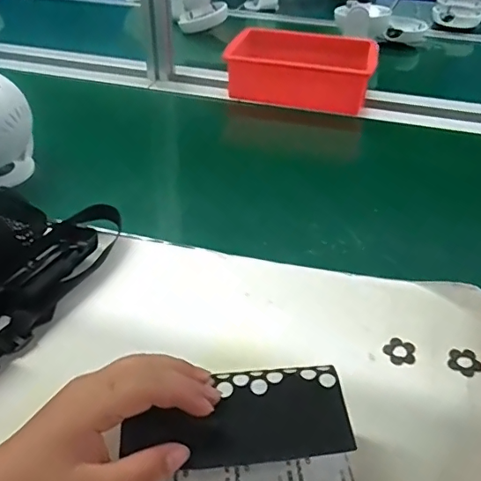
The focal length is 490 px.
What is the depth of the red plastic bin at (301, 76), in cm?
87.4
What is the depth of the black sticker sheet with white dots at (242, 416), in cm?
29.6
